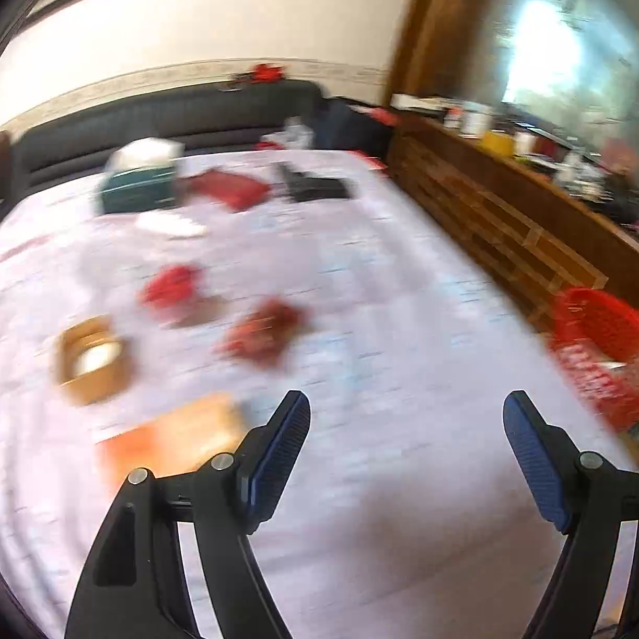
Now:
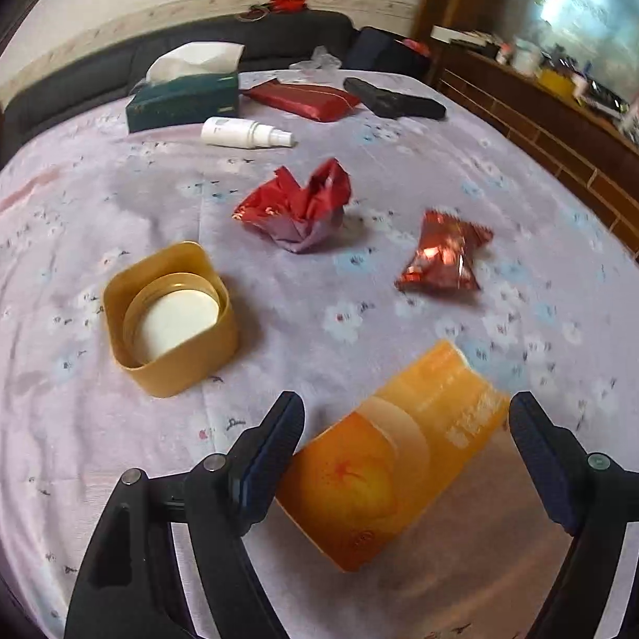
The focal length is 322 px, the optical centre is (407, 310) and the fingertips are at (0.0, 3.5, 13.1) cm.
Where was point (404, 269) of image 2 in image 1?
[226, 342]
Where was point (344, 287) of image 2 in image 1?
[190, 353]
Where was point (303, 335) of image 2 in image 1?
[155, 382]
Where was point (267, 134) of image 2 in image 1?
[186, 226]
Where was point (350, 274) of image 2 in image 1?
[198, 343]
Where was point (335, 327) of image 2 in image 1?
[174, 379]
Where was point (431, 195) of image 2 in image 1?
[290, 277]
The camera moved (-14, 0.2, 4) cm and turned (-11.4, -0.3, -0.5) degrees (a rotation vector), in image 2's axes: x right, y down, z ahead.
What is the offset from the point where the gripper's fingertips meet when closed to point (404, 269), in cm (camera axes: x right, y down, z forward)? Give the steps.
In image 1: (226, 342)
Lens distortion: too large to triangulate
Depth ≈ 18.7 cm
Right of the camera = (x - centre x) · depth / focal length = (404 - 407) · 18.7 / 322 = -0.2 cm
Down from the camera = (y - centre y) · depth / focal length = (269 - 310) · 18.7 / 322 = -2.4 cm
Offset = (right, down, depth) - fingertips = (-0.2, -2.4, 18.7) - (0.0, 3.5, 13.1) = (-0.2, -5.9, 5.6) cm
Would the fingertips close on that exact spot? no
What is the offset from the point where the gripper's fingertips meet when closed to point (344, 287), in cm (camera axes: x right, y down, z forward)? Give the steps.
In image 1: (190, 353)
Lens distortion: too large to triangulate
Depth ≈ 18.4 cm
Right of the camera = (x - centre x) · depth / focal length = (344 - 407) · 18.4 / 322 = -3.6 cm
Down from the camera = (y - centre y) · depth / focal length = (287 - 310) · 18.4 / 322 = -1.3 cm
Offset = (right, down, depth) - fingertips = (-3.6, -1.3, 18.4) - (0.0, 3.5, 13.1) = (-3.6, -4.8, 5.3) cm
Would the fingertips close on that exact spot? no
